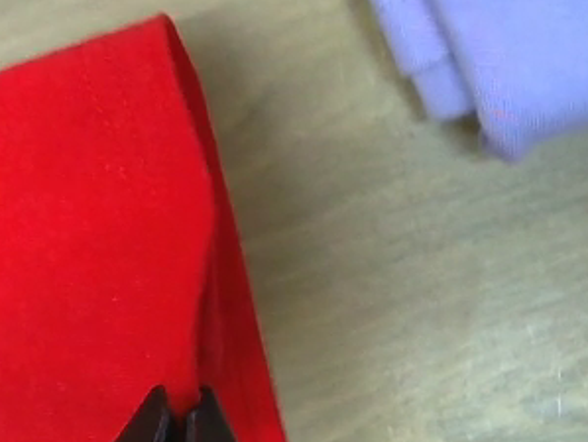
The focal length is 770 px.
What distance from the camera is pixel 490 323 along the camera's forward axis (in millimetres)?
180

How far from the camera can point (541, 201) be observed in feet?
0.580

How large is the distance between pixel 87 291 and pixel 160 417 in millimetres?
58

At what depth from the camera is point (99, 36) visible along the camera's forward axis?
17.0 cm

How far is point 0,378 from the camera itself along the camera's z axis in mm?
176

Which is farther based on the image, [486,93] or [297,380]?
[297,380]

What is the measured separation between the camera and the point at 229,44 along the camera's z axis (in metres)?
0.174

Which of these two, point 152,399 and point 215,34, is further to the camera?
point 215,34

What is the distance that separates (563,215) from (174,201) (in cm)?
8.5

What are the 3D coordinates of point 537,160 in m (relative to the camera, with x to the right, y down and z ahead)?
(0.052, -0.013, 0.176)

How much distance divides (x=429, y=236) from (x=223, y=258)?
4.7 cm

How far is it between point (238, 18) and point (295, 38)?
13mm

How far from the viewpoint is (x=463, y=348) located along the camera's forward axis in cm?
18.1

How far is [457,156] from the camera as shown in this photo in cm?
17.6

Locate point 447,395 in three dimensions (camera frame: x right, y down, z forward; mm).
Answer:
(36, 41, 183)

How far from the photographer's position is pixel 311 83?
17.5cm

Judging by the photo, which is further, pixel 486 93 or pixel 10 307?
pixel 10 307

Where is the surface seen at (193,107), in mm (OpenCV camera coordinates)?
(-22, -24, 168)

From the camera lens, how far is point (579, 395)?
18.2 cm

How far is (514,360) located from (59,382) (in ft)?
0.348
